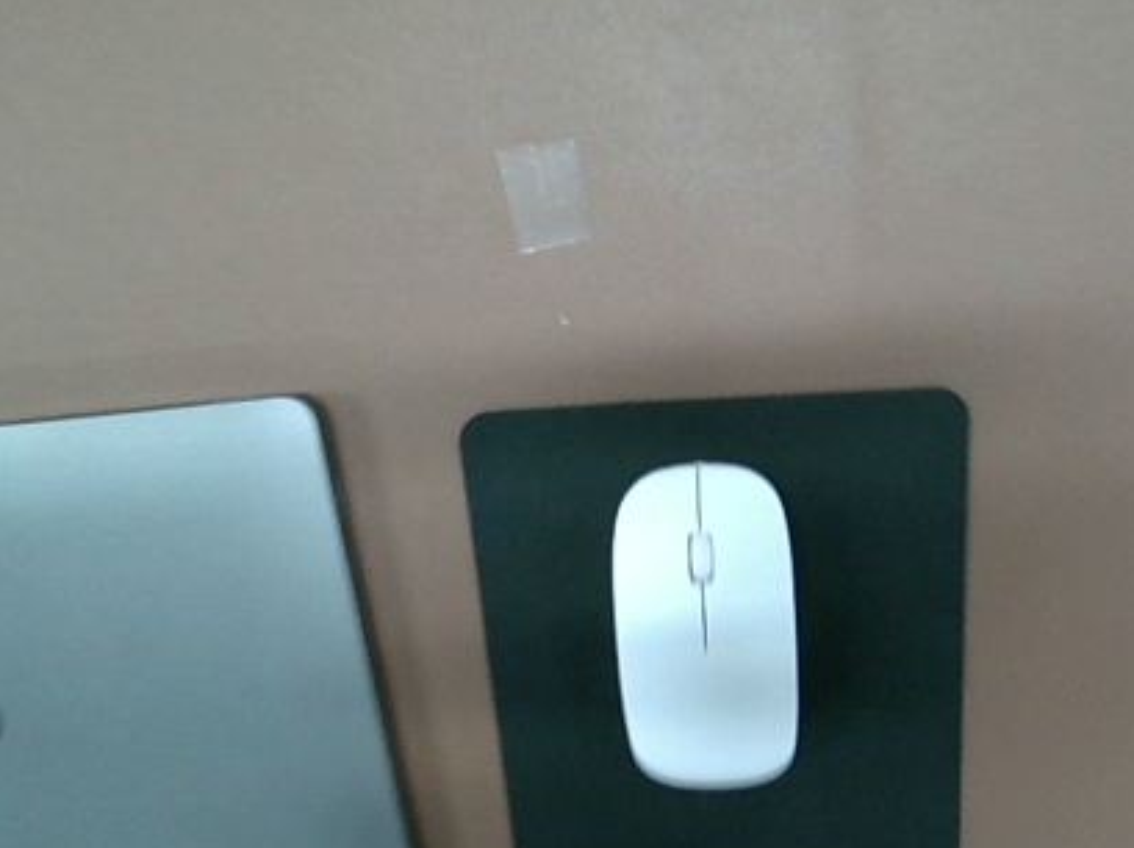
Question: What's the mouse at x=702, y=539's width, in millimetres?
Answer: About 58 mm.

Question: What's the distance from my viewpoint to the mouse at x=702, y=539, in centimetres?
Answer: Depth: 34.8 cm.

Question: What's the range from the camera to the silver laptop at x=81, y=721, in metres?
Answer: Close to 0.379 m.

